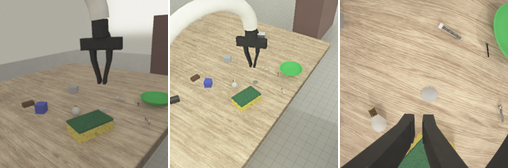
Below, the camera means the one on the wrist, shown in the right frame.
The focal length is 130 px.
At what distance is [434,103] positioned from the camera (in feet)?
0.687

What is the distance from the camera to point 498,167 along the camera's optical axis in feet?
1.741

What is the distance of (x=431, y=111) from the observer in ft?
0.696

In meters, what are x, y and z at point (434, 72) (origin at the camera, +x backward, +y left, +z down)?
(-0.201, -0.017, -0.018)

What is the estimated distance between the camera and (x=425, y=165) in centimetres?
19.5

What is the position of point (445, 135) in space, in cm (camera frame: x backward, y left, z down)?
(-21.9, -3.9, 9.4)

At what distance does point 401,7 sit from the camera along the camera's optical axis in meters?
0.184

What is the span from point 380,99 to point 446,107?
11.2 centimetres

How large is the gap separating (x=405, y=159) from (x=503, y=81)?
21.8cm

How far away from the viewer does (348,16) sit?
18.8 centimetres

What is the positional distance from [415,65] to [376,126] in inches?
4.61

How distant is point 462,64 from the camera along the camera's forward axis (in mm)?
197

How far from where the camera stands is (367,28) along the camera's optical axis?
19.2cm

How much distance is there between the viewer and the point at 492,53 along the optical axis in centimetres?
19.1

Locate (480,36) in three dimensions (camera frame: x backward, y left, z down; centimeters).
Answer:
(-18.7, -9.2, -7.8)
